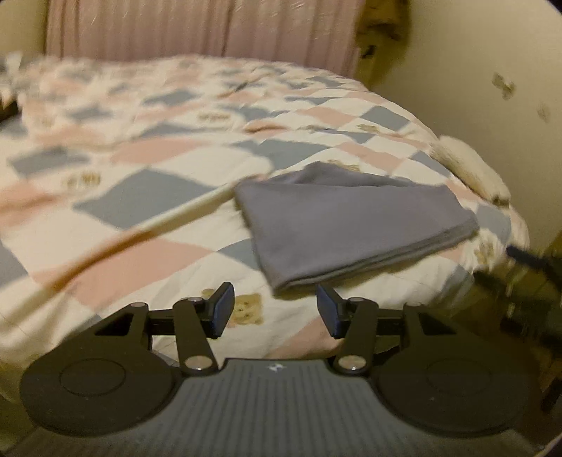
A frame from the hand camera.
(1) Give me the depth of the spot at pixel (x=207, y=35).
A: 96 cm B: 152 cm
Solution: B
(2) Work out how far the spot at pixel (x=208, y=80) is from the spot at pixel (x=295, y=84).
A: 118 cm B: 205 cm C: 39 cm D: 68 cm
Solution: C
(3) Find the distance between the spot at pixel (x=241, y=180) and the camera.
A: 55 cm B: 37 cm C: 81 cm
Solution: B
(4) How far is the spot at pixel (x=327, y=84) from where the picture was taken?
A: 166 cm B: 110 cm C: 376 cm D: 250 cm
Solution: B
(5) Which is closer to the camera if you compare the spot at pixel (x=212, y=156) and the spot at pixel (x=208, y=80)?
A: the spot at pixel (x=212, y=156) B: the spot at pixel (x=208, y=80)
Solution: A
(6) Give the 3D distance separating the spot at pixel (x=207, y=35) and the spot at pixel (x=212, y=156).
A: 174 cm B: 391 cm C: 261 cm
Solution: A
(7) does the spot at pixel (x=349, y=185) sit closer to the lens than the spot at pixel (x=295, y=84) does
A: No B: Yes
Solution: B
